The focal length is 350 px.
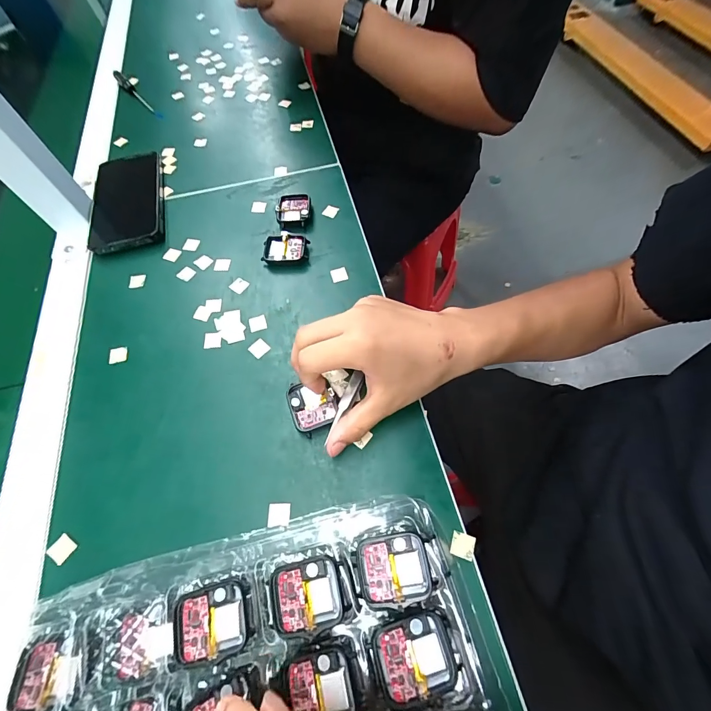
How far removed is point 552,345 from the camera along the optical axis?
1.113 ft

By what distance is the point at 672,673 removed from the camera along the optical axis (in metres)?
0.280

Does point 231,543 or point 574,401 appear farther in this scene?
point 574,401

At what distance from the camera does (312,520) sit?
237mm

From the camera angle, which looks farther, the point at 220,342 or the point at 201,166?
the point at 201,166

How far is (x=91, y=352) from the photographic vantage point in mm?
330

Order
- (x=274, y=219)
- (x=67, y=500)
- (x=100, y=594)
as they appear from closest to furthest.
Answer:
1. (x=100, y=594)
2. (x=67, y=500)
3. (x=274, y=219)

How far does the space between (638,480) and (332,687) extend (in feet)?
0.987

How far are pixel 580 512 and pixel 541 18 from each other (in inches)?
21.76

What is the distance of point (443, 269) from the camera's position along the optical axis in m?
1.232

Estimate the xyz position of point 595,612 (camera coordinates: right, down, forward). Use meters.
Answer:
(0.219, 0.235, 0.322)

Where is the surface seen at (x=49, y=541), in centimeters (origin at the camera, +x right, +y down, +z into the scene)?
(-22.4, 13.7, 25.9)

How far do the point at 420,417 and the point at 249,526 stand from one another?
0.153 m

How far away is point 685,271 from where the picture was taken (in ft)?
1.055

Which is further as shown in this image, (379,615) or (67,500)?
(67,500)

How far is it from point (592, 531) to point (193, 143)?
65.0cm

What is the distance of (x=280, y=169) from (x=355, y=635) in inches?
18.46

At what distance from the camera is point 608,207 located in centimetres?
143.0

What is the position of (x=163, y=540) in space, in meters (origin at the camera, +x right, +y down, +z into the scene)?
(-0.138, 0.133, 0.253)

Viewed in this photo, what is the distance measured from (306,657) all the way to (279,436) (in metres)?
0.141

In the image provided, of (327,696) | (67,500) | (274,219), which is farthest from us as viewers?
(274,219)

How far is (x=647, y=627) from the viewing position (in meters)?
0.297

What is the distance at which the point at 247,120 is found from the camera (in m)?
0.501
